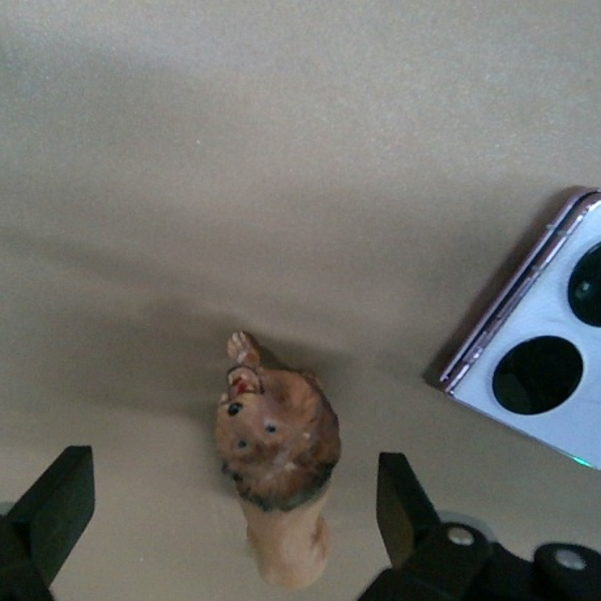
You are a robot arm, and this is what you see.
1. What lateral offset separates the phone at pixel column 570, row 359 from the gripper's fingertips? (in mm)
right 114 millimeters
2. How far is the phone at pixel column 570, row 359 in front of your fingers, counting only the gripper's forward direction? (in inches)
roughly 0.4 inches
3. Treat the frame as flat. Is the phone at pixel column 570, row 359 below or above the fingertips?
above
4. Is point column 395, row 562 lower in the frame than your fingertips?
yes
